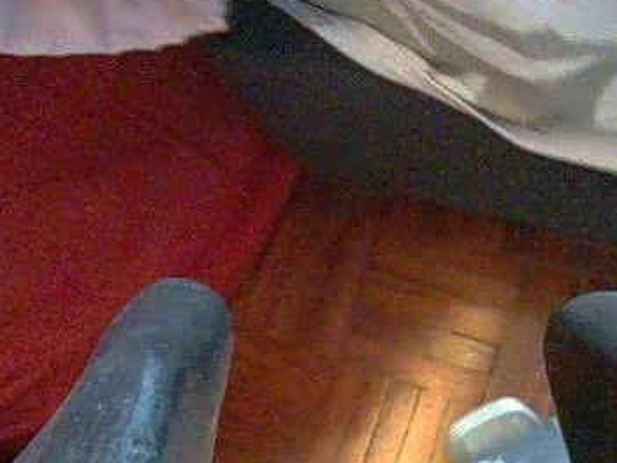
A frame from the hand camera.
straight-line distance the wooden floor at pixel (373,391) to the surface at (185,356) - 52.5 cm
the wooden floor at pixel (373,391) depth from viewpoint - 58.3 cm
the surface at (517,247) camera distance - 58.1 cm
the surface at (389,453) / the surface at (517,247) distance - 20.1 cm
